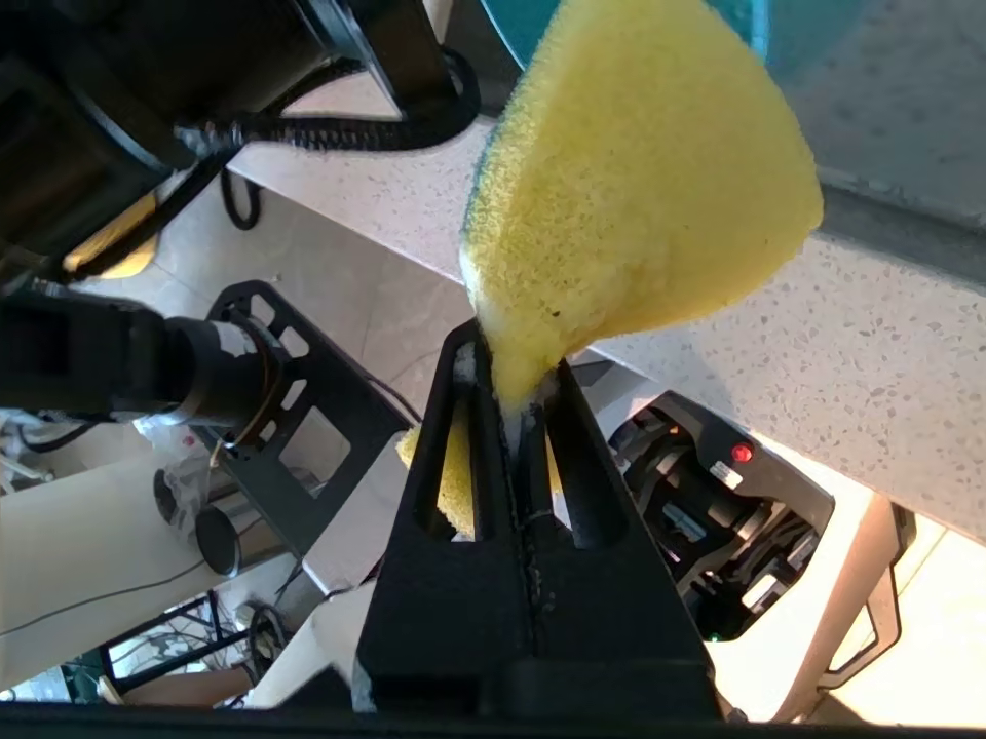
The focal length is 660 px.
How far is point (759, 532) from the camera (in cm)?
103.8
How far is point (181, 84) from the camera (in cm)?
18.5
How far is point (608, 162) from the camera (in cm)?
9.7
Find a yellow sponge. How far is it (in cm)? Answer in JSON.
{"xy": [630, 206], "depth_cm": 9.8}
